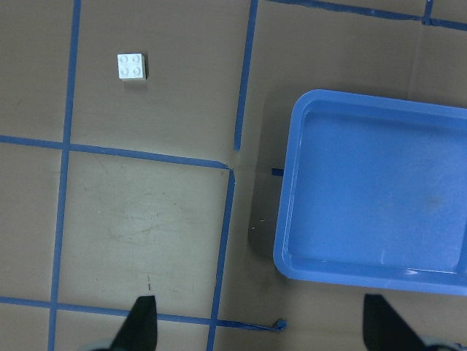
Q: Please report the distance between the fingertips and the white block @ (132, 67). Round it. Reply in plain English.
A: About 16 in.
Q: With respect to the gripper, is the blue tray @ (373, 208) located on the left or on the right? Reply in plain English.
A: Right for the blue tray @ (373, 208).
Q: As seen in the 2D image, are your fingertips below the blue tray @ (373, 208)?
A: Yes.
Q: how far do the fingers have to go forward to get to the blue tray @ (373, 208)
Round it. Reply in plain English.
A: Approx. 14 in.
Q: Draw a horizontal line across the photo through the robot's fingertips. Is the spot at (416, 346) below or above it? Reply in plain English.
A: In the photo, the spot at (416, 346) is below the robot's fingertips.
